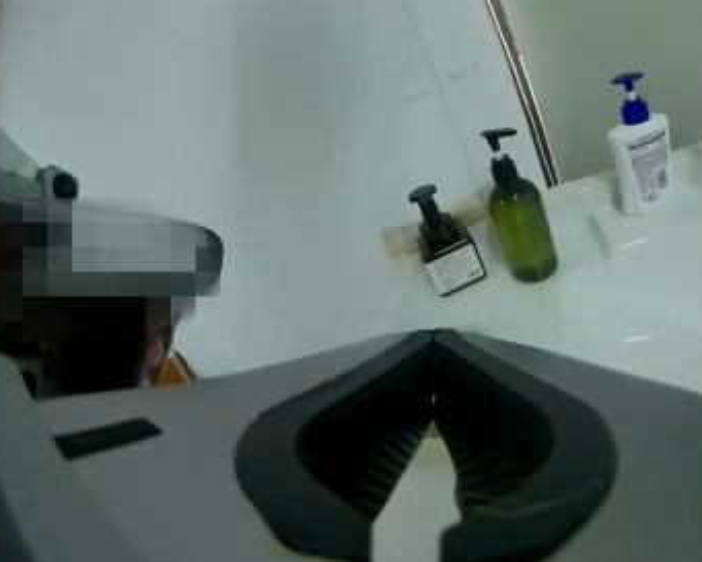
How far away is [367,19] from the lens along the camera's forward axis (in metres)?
0.318

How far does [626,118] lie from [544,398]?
1.112 ft

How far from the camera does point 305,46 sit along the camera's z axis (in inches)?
14.73

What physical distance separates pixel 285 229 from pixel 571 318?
1.607 ft

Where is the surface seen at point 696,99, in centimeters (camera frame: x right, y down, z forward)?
(47.1, -22.0, 20.8)

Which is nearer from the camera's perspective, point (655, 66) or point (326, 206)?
point (655, 66)

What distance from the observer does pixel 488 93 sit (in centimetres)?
31.1

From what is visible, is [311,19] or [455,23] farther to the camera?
[311,19]

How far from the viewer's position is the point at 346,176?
472 mm

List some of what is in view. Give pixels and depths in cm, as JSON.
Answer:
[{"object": "black pump bottle", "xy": [445, 243], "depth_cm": 35.9}, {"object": "green bottle", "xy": [519, 213], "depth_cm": 27.8}, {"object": "white bottle", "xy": [639, 151], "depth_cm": 21.4}]

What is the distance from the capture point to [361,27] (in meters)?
0.328

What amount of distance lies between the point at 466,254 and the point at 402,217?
5.87 inches

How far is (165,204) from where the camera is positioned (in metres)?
0.731

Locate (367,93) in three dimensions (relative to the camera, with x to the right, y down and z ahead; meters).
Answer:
(0.012, -0.255, 0.380)

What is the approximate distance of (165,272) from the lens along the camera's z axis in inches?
4.30

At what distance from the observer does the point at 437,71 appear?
322 millimetres

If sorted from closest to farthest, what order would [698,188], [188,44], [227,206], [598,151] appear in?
1. [698,188]
2. [598,151]
3. [188,44]
4. [227,206]

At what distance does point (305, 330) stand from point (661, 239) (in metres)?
0.693
